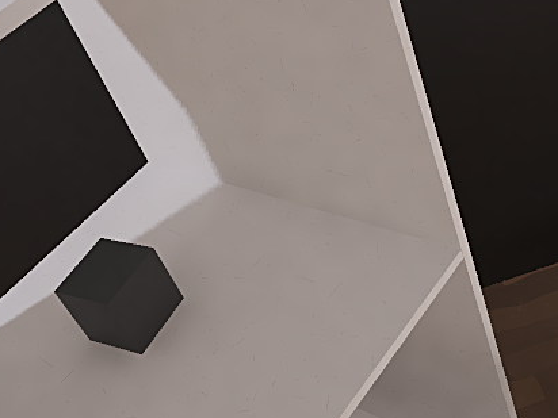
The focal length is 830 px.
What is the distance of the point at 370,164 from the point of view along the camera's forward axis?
0.470 metres

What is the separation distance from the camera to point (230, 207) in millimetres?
576

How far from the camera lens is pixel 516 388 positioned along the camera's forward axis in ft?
2.305

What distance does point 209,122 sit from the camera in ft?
1.815

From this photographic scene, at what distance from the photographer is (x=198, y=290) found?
1.718 ft

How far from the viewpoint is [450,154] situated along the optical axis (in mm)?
838

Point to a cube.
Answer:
[121,295]

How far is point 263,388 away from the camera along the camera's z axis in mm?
447
